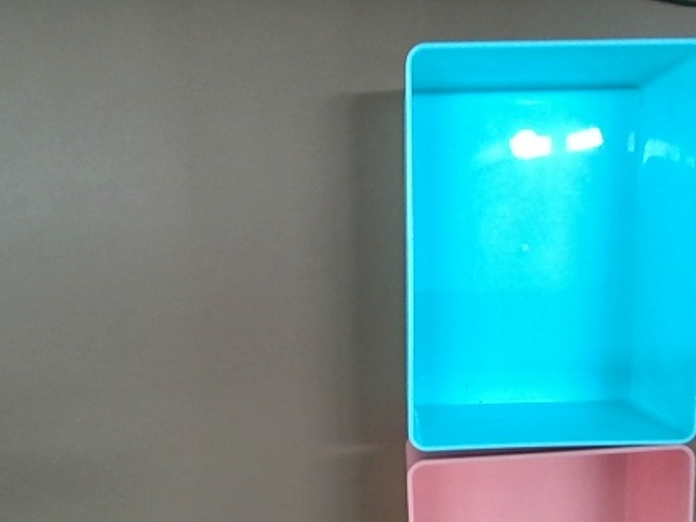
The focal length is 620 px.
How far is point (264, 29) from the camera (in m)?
0.561
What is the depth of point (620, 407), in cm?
58.8
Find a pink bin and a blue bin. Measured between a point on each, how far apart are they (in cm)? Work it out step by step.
Pink bin: pixel (597, 519), depth ≈ 61.9 cm
Blue bin: pixel (562, 155), depth ≈ 57.6 cm
Difference across the image ≈ 35.9 cm
Depth difference = 61.9 - 57.6 = 4.3 cm
Distance = sqrt(difference across the image^2 + depth difference^2) = sqrt(35.9^2 + 4.3^2) = 36.2 cm
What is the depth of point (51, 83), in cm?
56.7
